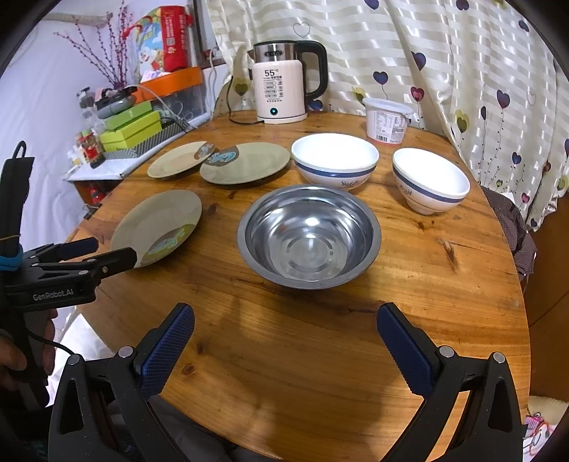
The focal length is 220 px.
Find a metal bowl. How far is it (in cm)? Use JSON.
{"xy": [305, 236], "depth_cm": 23.2}
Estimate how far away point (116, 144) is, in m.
0.507
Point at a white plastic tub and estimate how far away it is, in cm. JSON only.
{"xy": [388, 117], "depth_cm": 35.9}
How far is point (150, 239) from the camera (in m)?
0.252
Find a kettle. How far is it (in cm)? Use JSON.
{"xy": [279, 68], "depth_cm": 41.2}
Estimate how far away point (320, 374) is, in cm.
14.1
